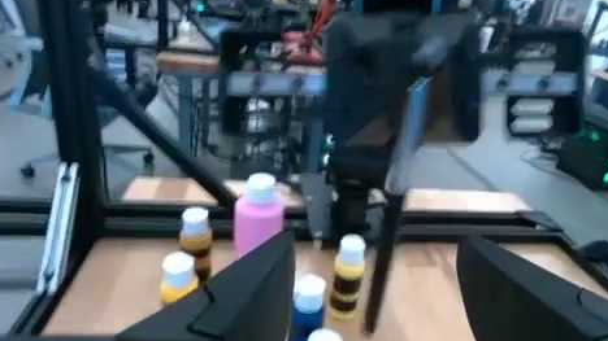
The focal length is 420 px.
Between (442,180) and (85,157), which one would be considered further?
(442,180)

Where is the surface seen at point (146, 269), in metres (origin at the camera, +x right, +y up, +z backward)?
(-0.195, -0.124, -0.542)

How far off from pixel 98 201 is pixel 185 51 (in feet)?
4.563

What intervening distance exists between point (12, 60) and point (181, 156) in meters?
4.968

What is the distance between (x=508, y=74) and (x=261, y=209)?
0.279 meters

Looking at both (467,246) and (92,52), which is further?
(92,52)

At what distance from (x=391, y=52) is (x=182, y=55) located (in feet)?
5.784

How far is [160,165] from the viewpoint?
270.2 centimetres

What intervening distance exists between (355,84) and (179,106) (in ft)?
5.571

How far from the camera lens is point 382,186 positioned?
1.917ft

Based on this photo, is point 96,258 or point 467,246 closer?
point 467,246

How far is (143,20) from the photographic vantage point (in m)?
2.119

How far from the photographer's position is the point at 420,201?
78.3 centimetres

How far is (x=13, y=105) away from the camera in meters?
2.171

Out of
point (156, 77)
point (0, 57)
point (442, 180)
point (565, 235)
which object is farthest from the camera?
point (0, 57)

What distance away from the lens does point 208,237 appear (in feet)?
1.606

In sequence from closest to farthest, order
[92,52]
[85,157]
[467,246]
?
[467,246] → [92,52] → [85,157]

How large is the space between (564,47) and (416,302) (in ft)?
1.285

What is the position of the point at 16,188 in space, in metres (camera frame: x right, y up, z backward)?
(-1.461, -0.095, -2.274)

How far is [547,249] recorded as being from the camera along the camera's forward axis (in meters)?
0.659

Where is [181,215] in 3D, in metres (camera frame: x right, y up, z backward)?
(-0.180, -0.068, -0.643)

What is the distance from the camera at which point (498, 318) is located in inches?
3.16

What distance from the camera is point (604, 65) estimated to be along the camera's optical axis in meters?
3.511
